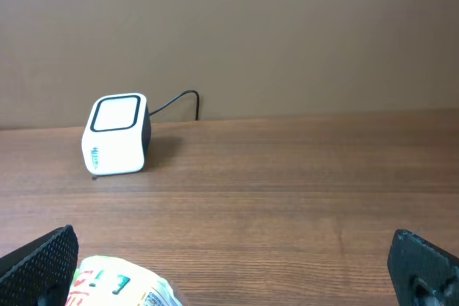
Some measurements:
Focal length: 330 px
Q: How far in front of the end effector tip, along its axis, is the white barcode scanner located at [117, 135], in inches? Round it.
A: 14
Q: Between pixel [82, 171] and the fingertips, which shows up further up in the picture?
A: pixel [82, 171]
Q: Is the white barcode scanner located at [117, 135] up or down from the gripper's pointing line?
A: down
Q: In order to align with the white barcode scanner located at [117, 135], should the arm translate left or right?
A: left
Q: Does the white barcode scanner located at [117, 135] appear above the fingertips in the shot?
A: yes
